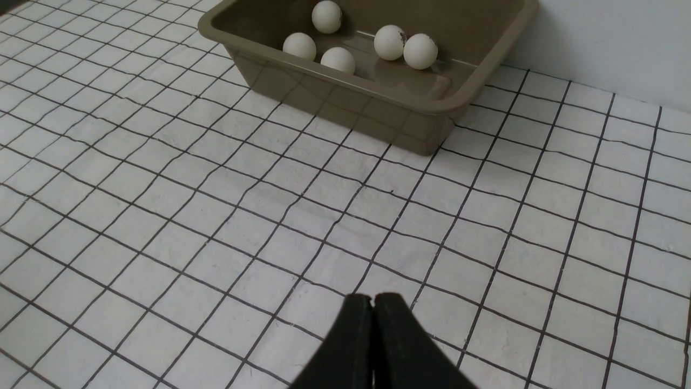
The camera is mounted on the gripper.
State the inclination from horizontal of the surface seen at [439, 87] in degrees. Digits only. 1
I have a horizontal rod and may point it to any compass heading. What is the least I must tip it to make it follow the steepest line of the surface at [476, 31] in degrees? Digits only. 83
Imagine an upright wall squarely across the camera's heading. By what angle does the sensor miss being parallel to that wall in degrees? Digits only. 48
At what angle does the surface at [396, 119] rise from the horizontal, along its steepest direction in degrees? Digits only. 75
